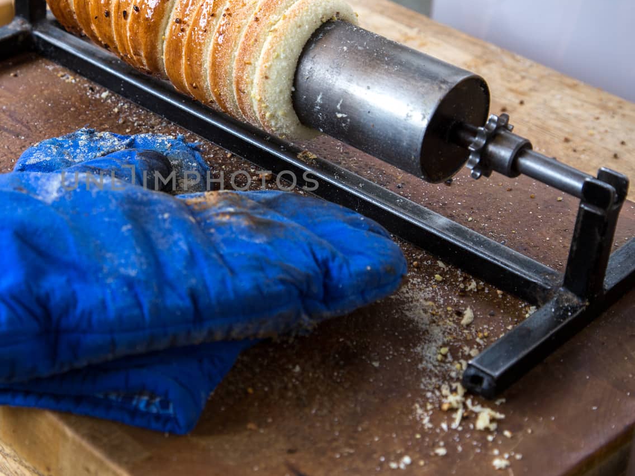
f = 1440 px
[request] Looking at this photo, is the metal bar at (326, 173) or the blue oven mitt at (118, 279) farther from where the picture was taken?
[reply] the metal bar
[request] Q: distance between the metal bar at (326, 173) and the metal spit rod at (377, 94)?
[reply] 13.3 cm
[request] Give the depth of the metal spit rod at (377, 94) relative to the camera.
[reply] 100.1 cm
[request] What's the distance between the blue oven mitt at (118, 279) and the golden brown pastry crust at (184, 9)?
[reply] 27.4 cm
